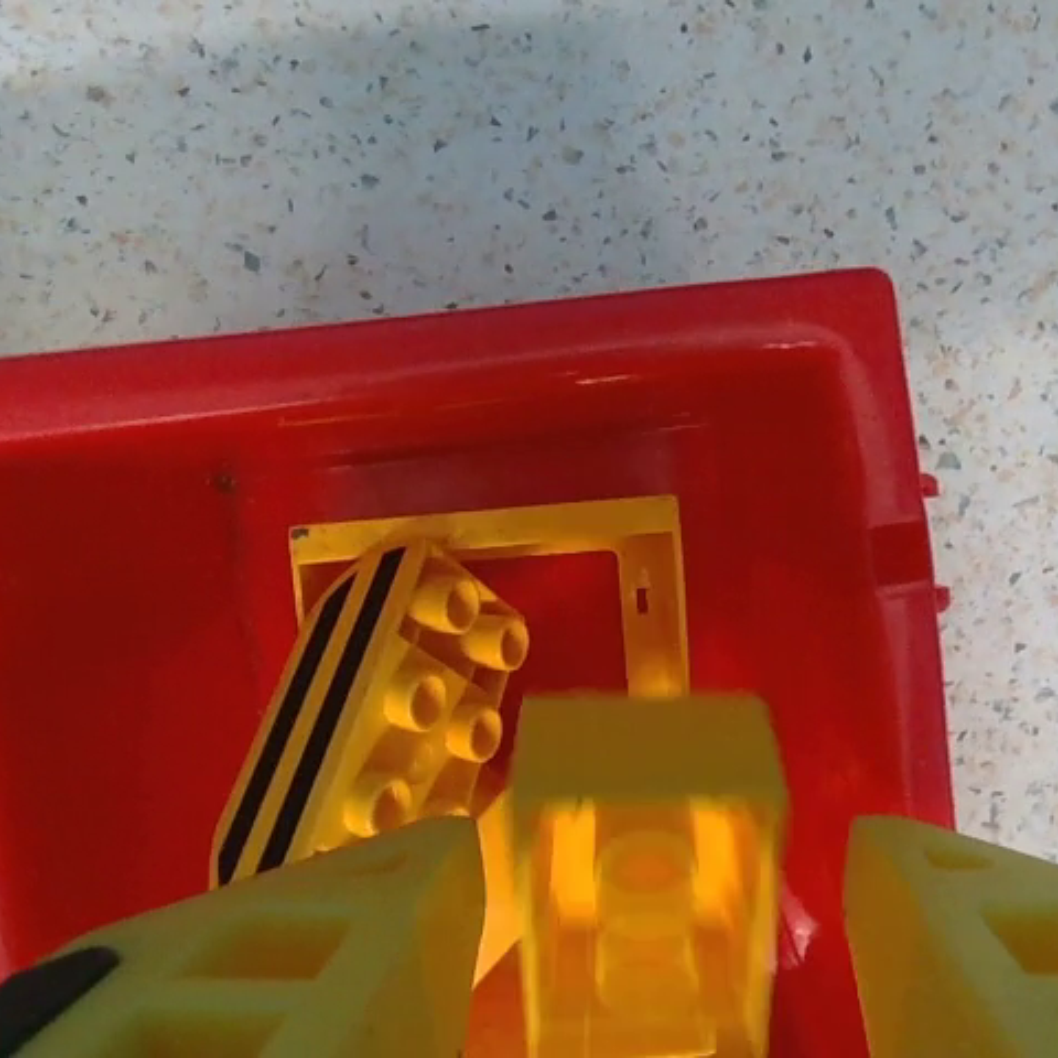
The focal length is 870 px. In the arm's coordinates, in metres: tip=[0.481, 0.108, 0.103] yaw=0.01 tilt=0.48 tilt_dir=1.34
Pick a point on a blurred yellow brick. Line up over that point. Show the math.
Blurred yellow brick: at (642, 882)
Going straight down, the gripper lands at: (661, 857)
Error right in the picture ~ -0.002 m
Error up in the picture ~ -0.004 m
Picture right, in the arm's axes = (cos(yaw), sin(yaw)) = (cos(0.01), sin(0.01)) = (1.000, 0.010)
Picture up, in the arm's axes = (-sin(yaw), cos(yaw)) = (-0.010, 1.000)
Move = error right * picture right + error up * picture up = -0.002 * (1.000, 0.010) + (-0.004) * (-0.010, 1.000) = (-0.002, -0.004) m
Target = tip + move = (0.481, 0.108) + (-0.002, -0.004) = (0.479, 0.104) m
Length of the move = sqrt((-0.002)**2 + (-0.004)**2) = 0.004 m
Lined up before moving (within 0.02 m)? 0.004 < 0.02, so yes
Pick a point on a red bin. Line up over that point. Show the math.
Red bin: at (117, 552)
Going straight down, the gripper lands at: (661, 857)
Error right in the picture ~ -0.074 m
Error up in the picture ~ 0.034 m
Picture right, in the arm's axes = (cos(yaw), sin(yaw)) = (cos(0.01), sin(0.01)) = (1.000, 0.010)
Picture up, in the arm's axes = (-sin(yaw), cos(yaw)) = (-0.010, 1.000)
Move = error right * picture right + error up * picture up = -0.074 * (1.000, 0.010) + 0.034 * (-0.010, 1.000) = (-0.074, 0.033) m
Target = tip + move = (0.481, 0.108) + (-0.074, 0.033) = (0.407, 0.141) m
Length of the move = sqrt((-0.074)**2 + 0.033**2) = 0.081 m
Lined up before moving (within 0.02 m)? 0.081 >= 0.02, so no
